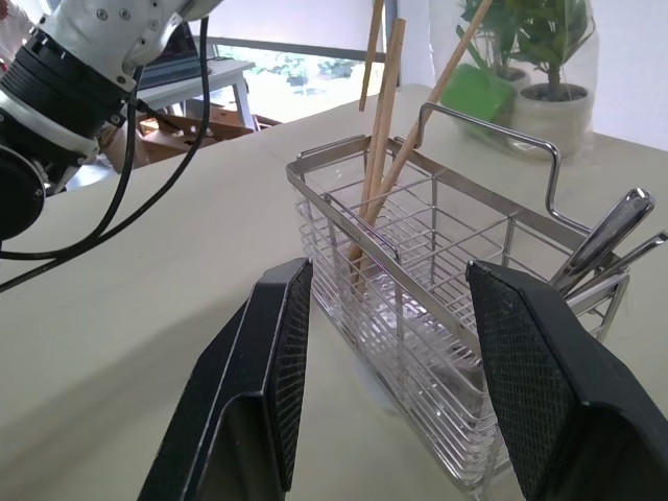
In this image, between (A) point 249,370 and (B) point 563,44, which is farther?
(B) point 563,44

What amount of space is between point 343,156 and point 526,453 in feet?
0.86

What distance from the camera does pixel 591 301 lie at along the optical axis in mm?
168

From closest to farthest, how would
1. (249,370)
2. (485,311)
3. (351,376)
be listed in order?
(249,370)
(485,311)
(351,376)

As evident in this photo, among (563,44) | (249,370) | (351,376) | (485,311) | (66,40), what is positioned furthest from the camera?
(563,44)

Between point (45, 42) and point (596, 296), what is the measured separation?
12.05 inches

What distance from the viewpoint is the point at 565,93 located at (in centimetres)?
55.6

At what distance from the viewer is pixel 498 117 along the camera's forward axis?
22.85 inches

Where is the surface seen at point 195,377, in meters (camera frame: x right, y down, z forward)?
(-0.020, 0.019, 0.063)

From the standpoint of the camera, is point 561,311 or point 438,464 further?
point 438,464

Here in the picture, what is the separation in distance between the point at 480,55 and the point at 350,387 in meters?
0.48

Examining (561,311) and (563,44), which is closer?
(561,311)

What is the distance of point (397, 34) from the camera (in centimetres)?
30.5

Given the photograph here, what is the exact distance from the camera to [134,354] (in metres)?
0.36

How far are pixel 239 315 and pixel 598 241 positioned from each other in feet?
0.53

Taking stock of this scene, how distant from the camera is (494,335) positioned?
8.4 centimetres

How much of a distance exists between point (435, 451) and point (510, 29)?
1.650 ft

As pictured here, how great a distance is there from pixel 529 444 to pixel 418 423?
0.22 meters

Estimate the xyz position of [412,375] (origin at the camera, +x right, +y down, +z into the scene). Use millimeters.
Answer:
(49, 74, 243)

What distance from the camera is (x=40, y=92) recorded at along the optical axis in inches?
9.15

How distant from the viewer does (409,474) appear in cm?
24.9

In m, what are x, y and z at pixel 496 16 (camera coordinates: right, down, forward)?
(0.213, -0.298, 0.520)

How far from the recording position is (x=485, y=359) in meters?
0.09
